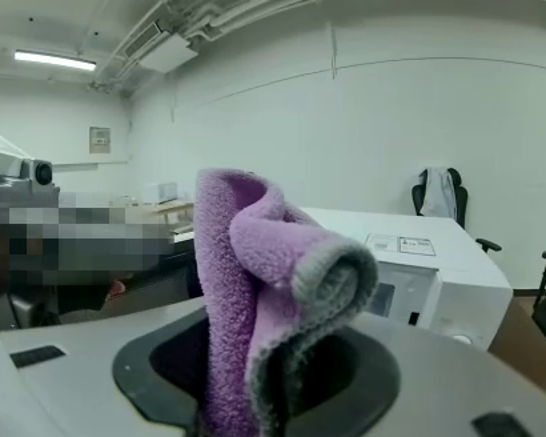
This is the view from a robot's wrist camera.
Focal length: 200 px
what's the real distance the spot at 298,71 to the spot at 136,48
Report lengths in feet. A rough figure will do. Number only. 8
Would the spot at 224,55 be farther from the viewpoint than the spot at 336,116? Yes.
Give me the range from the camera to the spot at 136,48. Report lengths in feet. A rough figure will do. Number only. 6
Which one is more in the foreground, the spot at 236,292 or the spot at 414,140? spot at 236,292
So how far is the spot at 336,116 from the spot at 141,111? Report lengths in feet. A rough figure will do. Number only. 13
